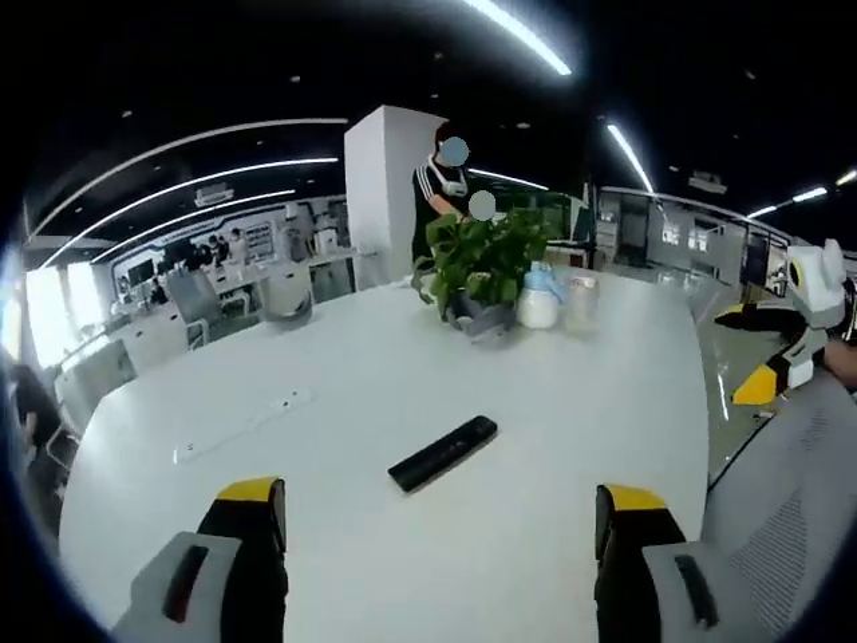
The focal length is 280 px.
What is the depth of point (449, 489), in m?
0.284
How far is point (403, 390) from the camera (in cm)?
46.0
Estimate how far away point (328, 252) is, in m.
2.603
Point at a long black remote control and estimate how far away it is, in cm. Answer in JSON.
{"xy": [442, 454], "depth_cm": 31.6}
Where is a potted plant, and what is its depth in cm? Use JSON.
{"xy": [484, 257], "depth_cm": 62.5}
